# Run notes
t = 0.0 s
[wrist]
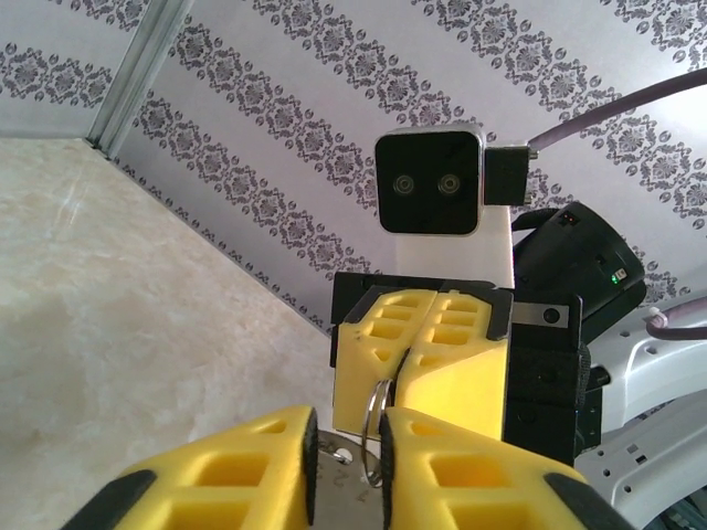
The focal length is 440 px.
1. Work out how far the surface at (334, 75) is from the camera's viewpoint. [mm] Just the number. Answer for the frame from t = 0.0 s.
645
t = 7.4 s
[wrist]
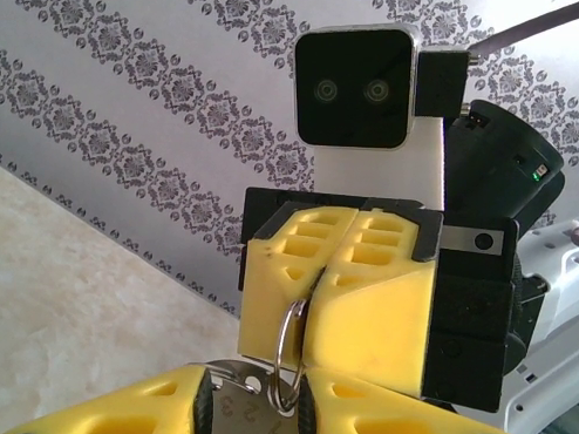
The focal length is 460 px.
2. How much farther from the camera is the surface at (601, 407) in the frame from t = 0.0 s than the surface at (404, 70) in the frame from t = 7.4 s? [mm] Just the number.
109
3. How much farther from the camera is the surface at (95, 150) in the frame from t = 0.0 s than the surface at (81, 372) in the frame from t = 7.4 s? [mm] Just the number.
343
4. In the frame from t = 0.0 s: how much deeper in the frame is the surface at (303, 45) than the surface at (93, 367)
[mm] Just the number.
278
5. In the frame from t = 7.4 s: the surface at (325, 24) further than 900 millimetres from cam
no
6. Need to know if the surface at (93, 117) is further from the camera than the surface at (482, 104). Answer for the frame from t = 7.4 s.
yes
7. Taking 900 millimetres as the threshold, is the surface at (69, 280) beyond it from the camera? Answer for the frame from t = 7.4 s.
no
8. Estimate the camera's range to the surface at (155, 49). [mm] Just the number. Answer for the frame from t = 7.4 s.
615
